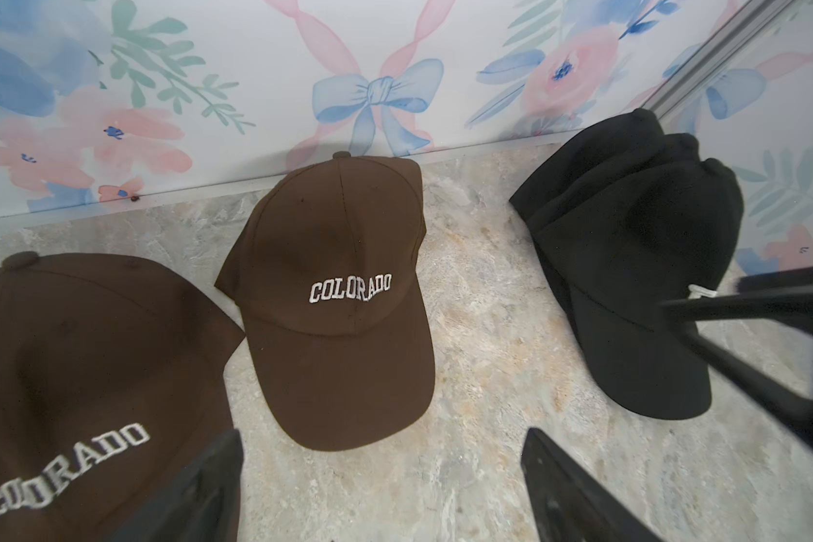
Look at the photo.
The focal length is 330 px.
To crop this photo so the black cap at (634, 231) is cut out but the brown cap at (317, 276) stays in, which side should be trimmed: left or right? -> right
With the camera turning leftward, would whatever is at the centre of the current view leave the shot later or earlier than the black cap at (634, 231)? -> later
